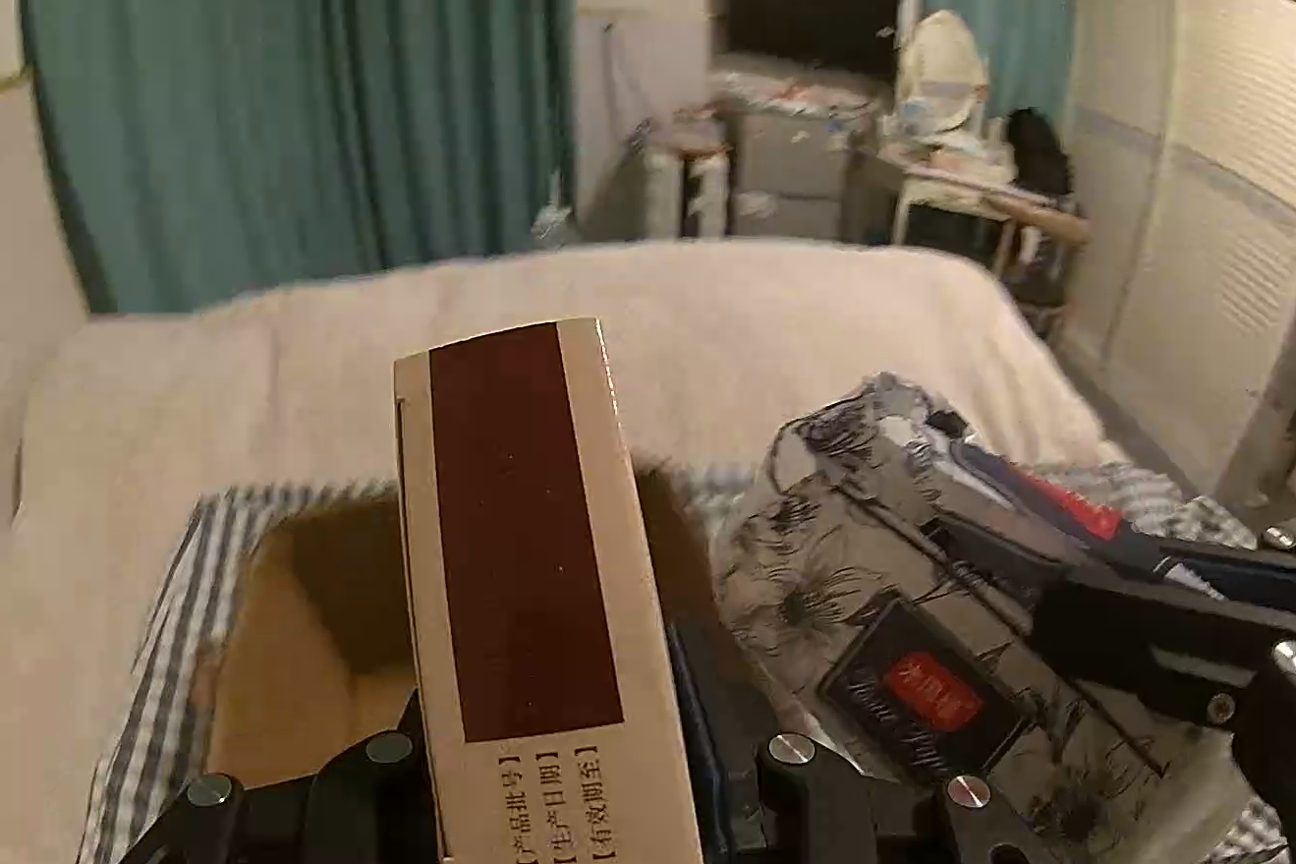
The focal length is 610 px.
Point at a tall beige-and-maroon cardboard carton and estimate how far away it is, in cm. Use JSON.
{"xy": [527, 597], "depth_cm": 7.1}
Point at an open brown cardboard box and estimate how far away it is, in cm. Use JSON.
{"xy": [296, 675], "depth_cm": 25.6}
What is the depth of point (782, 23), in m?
1.65
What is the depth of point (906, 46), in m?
1.63
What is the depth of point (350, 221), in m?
2.06
